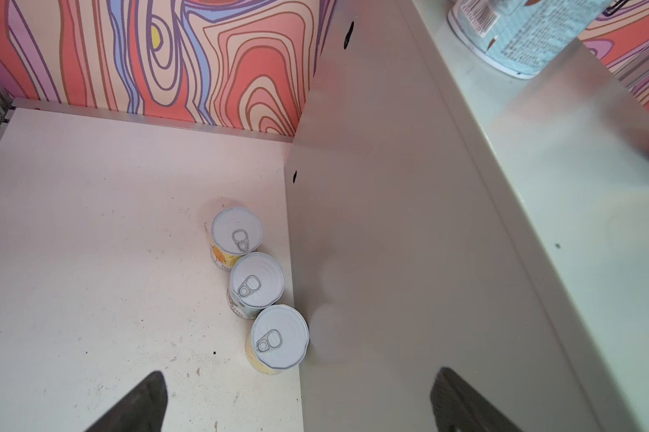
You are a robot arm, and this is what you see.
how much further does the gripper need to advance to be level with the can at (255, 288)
23.6cm.
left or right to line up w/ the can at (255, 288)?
Left, judging by the image.
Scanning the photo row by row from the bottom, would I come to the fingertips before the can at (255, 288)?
Yes.
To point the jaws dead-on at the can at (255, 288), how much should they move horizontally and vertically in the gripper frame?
Move the gripper 5.3cm to the left and 14.0cm down.
